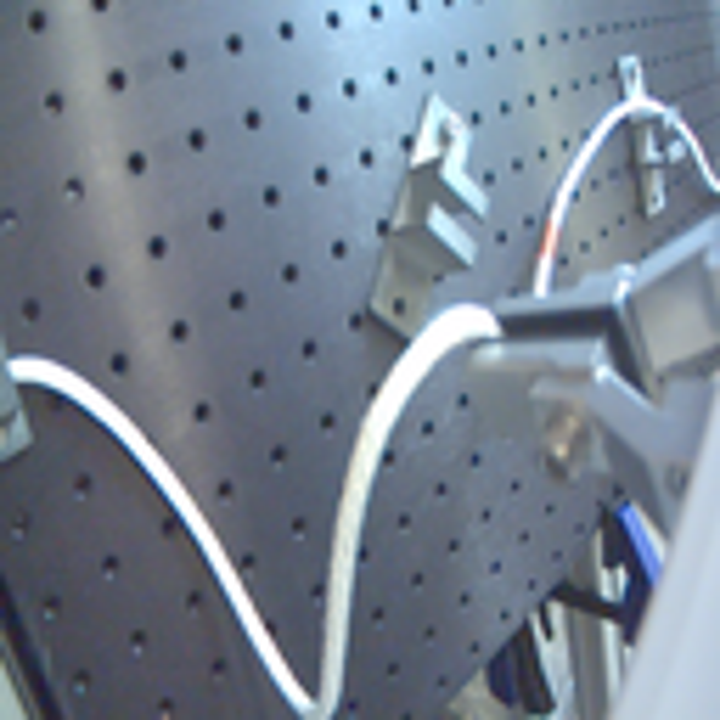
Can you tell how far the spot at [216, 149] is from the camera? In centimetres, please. 21.5 cm
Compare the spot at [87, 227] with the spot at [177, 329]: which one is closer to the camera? the spot at [87, 227]
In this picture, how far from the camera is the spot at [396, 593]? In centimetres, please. 26.7 cm
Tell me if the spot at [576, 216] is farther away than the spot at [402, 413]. yes
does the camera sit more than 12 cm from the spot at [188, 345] yes
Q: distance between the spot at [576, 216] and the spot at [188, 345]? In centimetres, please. 24.3 cm
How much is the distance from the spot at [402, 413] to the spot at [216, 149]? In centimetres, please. 11.9 cm
